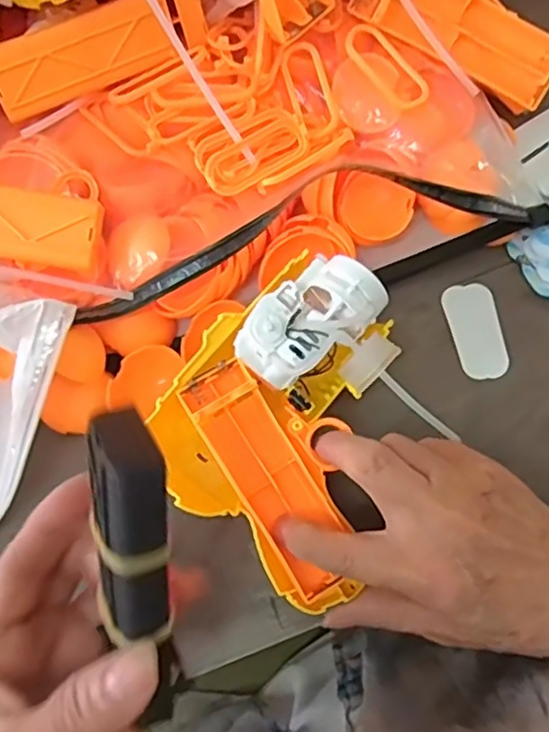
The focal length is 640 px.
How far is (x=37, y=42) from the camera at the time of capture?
1.001ft

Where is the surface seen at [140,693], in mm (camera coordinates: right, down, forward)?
(-40, 97, 185)

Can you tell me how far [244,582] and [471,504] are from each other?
122 mm

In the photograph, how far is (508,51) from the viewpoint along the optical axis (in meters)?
0.34

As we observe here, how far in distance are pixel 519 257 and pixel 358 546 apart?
0.19 m

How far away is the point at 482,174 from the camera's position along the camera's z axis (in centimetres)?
33.1

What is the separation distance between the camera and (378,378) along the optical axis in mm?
307

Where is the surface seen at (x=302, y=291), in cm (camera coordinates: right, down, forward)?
(1.3, -3.5, 30.6)

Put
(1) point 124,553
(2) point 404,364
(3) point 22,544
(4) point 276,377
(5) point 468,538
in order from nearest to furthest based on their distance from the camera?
(1) point 124,553 → (3) point 22,544 → (5) point 468,538 → (4) point 276,377 → (2) point 404,364

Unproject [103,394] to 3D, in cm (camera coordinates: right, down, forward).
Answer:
(-8.4, 1.4, 31.1)

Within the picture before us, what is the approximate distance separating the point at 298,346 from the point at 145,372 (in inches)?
3.13

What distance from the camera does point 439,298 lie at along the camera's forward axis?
1.125 ft

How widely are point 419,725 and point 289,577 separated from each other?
8.7 centimetres

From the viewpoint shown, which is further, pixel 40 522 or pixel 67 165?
pixel 67 165

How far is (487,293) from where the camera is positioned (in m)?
0.34

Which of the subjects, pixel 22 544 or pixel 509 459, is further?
pixel 509 459

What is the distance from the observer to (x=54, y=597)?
22.9cm

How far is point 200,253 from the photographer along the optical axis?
0.30 metres

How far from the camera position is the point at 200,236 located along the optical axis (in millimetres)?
304

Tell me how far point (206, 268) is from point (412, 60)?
158mm

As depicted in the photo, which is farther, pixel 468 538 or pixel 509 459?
pixel 509 459

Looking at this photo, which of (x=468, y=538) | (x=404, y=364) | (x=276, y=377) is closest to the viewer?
(x=468, y=538)

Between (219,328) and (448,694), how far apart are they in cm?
19.9
